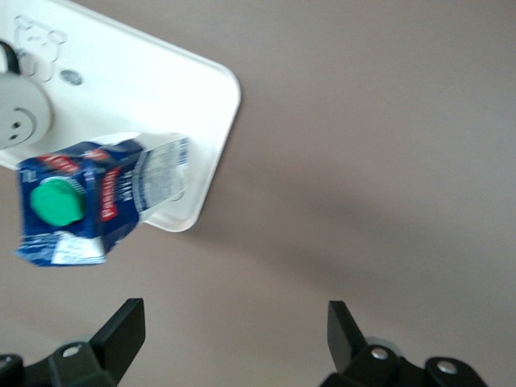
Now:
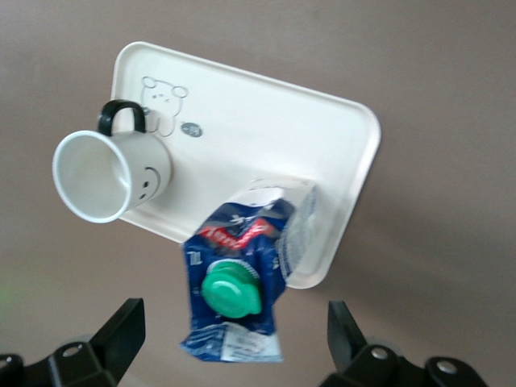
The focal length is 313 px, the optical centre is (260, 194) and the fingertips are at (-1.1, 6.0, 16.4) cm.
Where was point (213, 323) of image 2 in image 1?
[45, 232]
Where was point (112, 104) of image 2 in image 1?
out of view
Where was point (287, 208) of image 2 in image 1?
[133, 146]
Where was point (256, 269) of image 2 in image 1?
[82, 186]
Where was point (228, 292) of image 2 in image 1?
[49, 201]
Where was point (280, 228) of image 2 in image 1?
[118, 159]
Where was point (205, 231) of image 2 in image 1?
[44, 157]
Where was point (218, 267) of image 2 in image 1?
[45, 182]
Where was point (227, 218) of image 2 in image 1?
[78, 153]
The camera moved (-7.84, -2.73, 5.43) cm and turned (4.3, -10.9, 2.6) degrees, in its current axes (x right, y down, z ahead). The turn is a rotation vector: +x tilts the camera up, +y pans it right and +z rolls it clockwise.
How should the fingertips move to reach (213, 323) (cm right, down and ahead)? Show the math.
Same point in image 1: (45, 232)
Lens distortion: small
Without the rotation = (45, 232) rotated by (-4.3, 10.9, -2.6) degrees = (124, 259)
Parallax in x = 124 − 213 = -89 px
Pixels from centre = 124 − 260 = -136 px
Depth = (focal length × move right − pixels from centre × move ahead) ÷ parallax = (313 × (-7.84) − (-136) × 5.43) ÷ (-89) = (-2453.92 − (-738.48)) ÷ (-89) = -1715.44 ÷ (-89) = 19.3 cm
Right of the camera = (x − centre x) × depth ÷ focal length = (213 − 260) × 19.3 ÷ 313 = -2.9 cm
Down from the camera = (y − centre y) × depth ÷ focal length = (323 − 194) × 19.3 ÷ 313 = 8.0 cm
Offset = (right, down, depth) − fingertips = (-2.9, 8.0, 19.3) − (-1.1, 6.0, 16.4) = (-1.8, 2.0, 2.9) cm
Between the fingers? no
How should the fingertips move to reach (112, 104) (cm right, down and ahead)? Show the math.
Same point in image 1: out of view, so can't triangulate
Depth ≈ 31.2 cm
Right of the camera ≈ -14.9 cm
Down from the camera ≈ -9.1 cm
Offset = (right, down, depth) − fingertips = (-14.9, -9.1, 31.2) − (-1.1, 6.0, 16.4) = (-13.8, -15.1, 14.8) cm
Between the fingers? no
